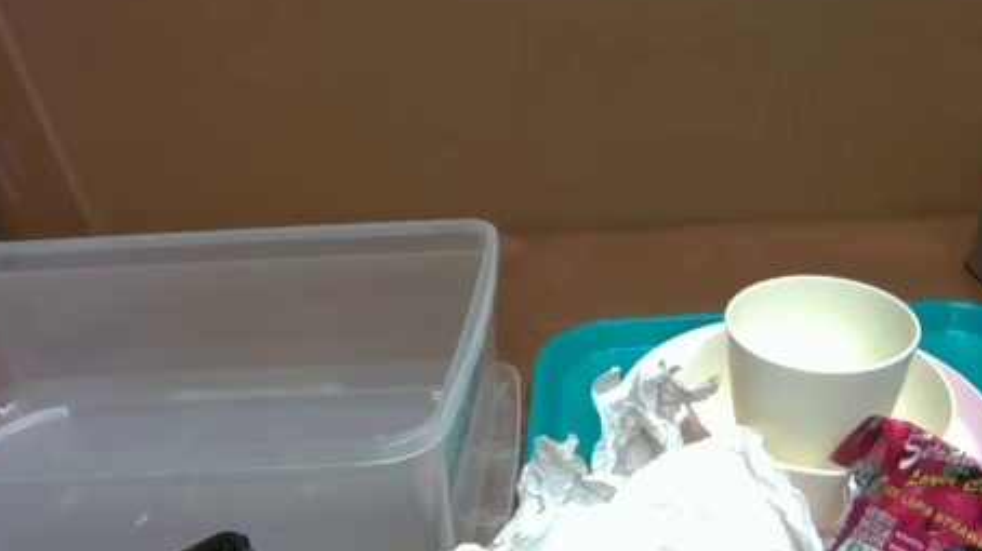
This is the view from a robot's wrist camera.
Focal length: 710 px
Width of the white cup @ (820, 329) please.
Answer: about 0.066 meters
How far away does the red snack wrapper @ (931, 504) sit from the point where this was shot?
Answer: about 0.258 meters
